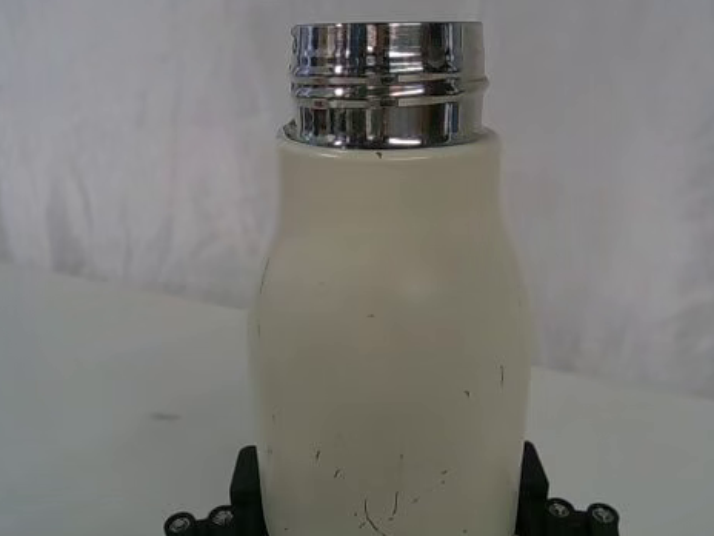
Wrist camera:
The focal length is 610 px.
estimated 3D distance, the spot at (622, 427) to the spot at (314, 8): 39 centimeters
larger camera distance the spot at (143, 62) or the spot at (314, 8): the spot at (143, 62)
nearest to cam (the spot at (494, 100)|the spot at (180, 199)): the spot at (494, 100)
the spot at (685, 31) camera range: 41 centimeters
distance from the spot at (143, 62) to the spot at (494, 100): 33 centimeters
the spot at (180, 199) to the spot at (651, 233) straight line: 43 centimeters
